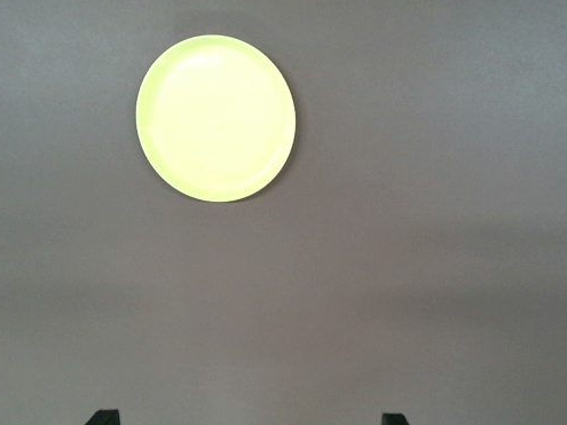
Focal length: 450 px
- the yellow plate real width: 0.185 m
- the yellow plate depth (from camera): 0.520 m
